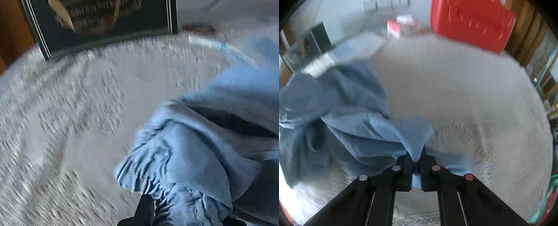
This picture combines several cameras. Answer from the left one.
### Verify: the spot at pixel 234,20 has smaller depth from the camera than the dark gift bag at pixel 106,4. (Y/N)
N.

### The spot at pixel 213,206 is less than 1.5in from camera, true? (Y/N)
N.

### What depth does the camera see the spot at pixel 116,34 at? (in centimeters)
Approx. 41cm.

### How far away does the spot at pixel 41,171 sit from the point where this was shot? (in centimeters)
Approx. 26cm.

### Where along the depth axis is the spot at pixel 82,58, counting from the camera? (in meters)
Approx. 0.42m.

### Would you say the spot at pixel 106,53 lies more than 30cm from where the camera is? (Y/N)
Y.

